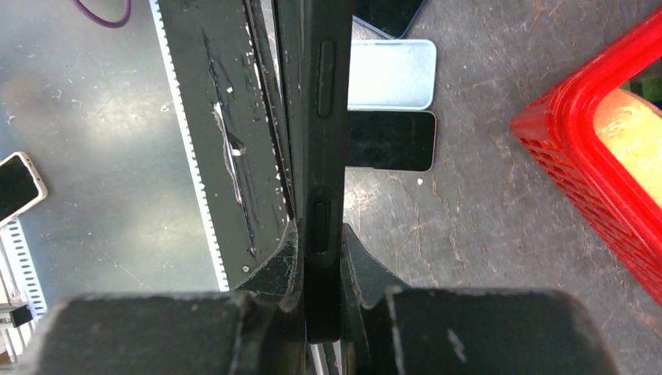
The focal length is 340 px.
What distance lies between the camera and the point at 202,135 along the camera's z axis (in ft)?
1.483

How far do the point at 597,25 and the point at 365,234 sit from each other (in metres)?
0.331

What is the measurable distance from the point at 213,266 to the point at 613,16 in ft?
1.819

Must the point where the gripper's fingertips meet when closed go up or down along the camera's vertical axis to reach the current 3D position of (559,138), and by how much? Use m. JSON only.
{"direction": "up", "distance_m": 0.041}

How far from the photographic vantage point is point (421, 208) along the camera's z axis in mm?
408

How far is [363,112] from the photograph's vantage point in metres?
0.396

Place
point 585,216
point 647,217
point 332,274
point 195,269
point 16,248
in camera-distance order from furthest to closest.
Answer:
1. point 16,248
2. point 195,269
3. point 585,216
4. point 647,217
5. point 332,274

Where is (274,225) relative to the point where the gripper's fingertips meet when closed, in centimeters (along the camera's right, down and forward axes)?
(-7.2, 3.2, 30.4)

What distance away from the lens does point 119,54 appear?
18.11 inches

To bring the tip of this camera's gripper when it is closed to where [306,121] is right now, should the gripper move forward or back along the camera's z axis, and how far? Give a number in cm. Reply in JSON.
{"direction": "back", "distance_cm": 6.4}

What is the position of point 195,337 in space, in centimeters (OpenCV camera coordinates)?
(-1.3, 1.4, 3.2)

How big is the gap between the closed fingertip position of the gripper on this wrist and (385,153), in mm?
265

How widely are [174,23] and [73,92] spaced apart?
0.195 metres

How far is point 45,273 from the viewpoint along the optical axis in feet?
1.826

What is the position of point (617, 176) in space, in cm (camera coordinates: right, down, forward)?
(12.8, -0.5, 14.8)

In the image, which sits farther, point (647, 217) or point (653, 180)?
point (653, 180)

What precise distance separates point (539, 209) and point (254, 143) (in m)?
0.353

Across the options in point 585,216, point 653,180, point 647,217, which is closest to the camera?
point 647,217

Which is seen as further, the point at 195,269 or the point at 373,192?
the point at 195,269

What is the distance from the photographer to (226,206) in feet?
1.515

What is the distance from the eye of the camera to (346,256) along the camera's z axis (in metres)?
0.102

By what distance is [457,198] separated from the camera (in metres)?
0.396

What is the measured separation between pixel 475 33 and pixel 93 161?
0.545m

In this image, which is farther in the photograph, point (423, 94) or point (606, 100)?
point (423, 94)

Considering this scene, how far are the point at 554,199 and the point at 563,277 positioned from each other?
0.305 feet

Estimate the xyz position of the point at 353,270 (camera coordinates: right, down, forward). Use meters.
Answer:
(0.006, 0.022, 0.091)

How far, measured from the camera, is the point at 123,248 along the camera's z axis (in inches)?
20.20
